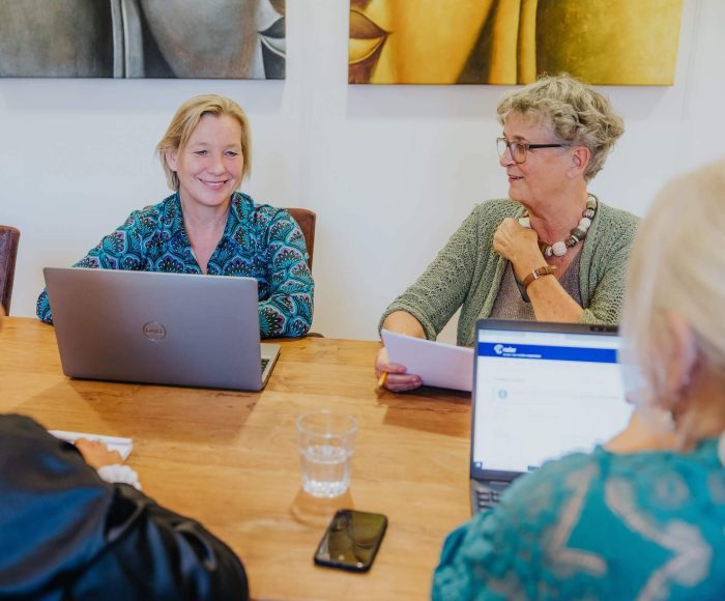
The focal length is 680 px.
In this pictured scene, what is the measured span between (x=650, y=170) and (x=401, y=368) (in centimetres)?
151

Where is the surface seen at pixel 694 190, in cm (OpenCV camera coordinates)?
(27, -9, 55)

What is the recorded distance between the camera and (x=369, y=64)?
2.35 m

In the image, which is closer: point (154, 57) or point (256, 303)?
point (256, 303)

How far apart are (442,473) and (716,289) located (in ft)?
1.94

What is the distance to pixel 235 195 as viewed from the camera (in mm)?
1964

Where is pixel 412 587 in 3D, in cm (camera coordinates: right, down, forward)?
(6, 32, 77)

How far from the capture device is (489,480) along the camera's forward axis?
3.25ft

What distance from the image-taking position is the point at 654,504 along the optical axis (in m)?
0.52

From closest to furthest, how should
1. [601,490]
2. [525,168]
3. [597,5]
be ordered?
[601,490] → [525,168] → [597,5]

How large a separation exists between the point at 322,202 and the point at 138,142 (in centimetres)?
75

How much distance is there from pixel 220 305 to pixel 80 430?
308 millimetres

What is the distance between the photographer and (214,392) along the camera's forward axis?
4.22ft

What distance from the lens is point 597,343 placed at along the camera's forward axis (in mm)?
977

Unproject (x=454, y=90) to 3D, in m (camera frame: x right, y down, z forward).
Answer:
(0.32, -0.73, 2.36)

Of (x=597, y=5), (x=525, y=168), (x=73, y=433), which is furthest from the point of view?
(x=597, y=5)

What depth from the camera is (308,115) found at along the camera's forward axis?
2.46 metres

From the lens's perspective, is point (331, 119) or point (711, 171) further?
point (331, 119)

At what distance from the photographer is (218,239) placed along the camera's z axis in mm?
1922

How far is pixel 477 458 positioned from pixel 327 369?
50 centimetres

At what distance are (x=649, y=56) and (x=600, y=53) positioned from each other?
0.52 ft

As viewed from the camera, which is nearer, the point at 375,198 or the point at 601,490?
the point at 601,490

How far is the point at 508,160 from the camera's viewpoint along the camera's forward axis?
170 cm
